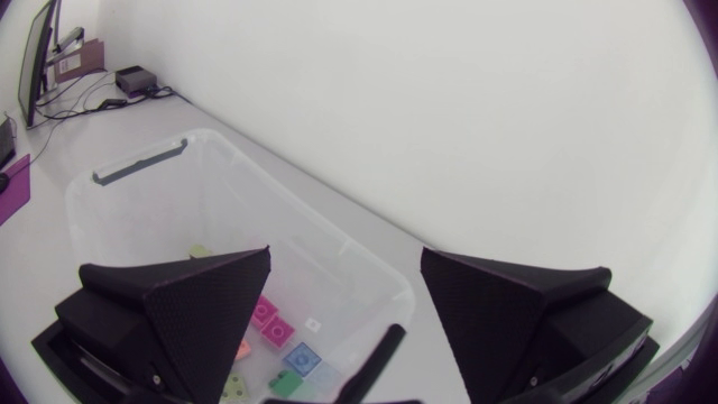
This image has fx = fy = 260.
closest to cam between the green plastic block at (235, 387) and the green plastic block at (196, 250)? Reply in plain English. It looks like the green plastic block at (235, 387) is nearer.
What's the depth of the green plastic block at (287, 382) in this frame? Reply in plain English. Looks like 20.2cm.
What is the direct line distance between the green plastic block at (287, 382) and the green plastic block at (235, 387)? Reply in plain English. I get 6.6cm.
